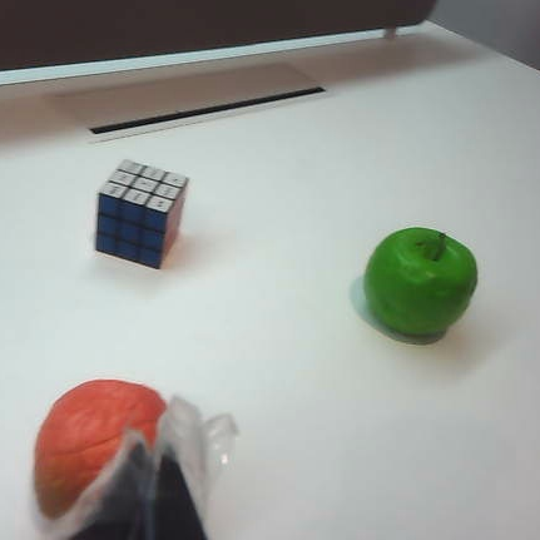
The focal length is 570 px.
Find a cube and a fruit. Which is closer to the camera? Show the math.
Cube: pixel (140, 198), depth: about 43.4 cm
Fruit: pixel (79, 436), depth: about 25.6 cm
Depths: 25.6 < 43.4
Closer: fruit
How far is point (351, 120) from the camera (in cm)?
75.3
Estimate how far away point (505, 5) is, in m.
1.157
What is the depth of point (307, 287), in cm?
47.3
